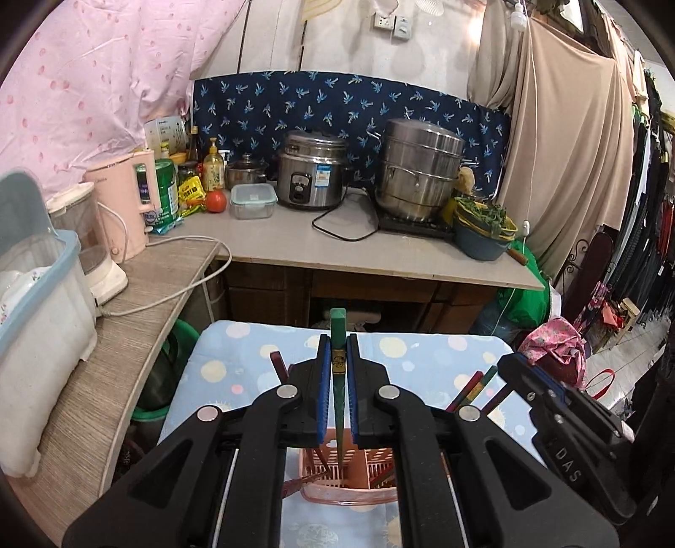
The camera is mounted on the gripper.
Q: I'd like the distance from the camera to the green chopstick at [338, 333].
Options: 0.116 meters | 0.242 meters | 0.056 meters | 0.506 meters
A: 0.116 meters
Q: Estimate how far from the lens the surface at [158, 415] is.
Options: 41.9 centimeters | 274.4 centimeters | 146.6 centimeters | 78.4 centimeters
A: 41.9 centimeters
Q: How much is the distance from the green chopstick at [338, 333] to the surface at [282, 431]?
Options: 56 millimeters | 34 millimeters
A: 56 millimeters
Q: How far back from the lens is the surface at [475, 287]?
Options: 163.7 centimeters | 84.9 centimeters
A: 84.9 centimeters
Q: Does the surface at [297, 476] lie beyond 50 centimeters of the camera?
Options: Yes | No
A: No
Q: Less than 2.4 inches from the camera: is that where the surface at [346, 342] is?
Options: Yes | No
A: No
